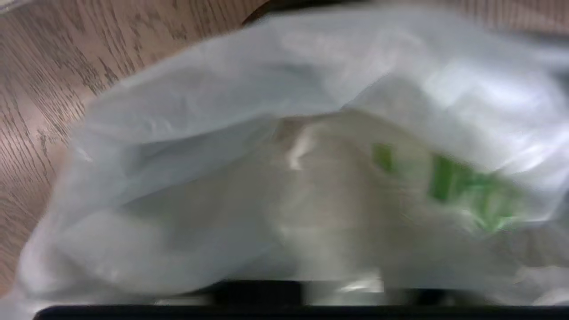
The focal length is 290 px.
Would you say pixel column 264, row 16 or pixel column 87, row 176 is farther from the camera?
pixel column 87, row 176
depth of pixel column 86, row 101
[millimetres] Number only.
367
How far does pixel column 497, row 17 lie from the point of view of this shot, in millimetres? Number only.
316
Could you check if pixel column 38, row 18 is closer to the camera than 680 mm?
Yes
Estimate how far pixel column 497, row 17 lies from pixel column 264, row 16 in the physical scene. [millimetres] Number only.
260
